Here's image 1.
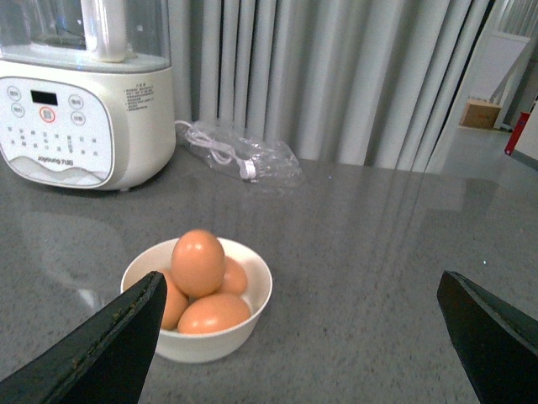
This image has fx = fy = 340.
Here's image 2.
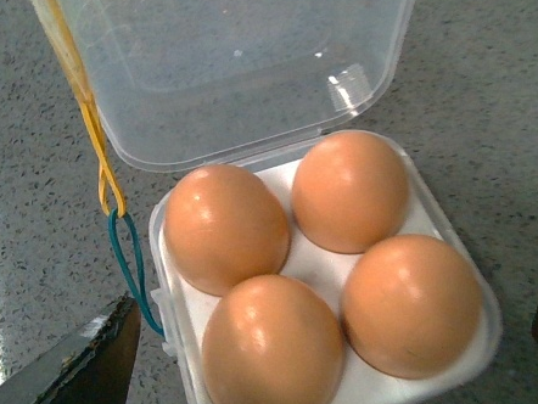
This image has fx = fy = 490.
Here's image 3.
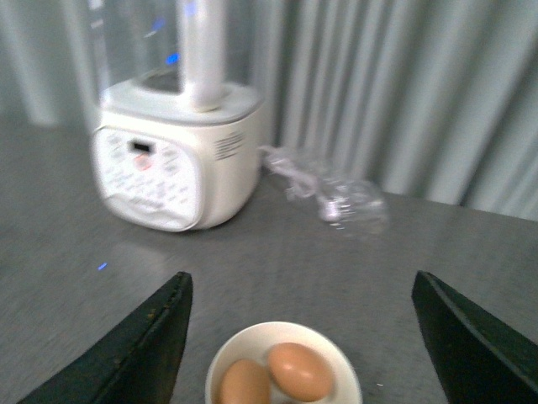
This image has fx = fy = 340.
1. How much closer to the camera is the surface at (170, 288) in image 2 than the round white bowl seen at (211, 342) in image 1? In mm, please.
63 millimeters
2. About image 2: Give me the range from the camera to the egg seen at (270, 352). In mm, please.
127 millimeters
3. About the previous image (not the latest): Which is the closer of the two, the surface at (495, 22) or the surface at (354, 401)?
The surface at (354, 401)
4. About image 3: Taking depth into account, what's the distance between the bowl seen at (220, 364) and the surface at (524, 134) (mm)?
587 millimeters
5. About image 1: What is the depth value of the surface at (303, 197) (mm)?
540 millimeters
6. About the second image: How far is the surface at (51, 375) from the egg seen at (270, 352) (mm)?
64 millimeters
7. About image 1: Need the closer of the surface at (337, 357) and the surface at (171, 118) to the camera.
The surface at (337, 357)
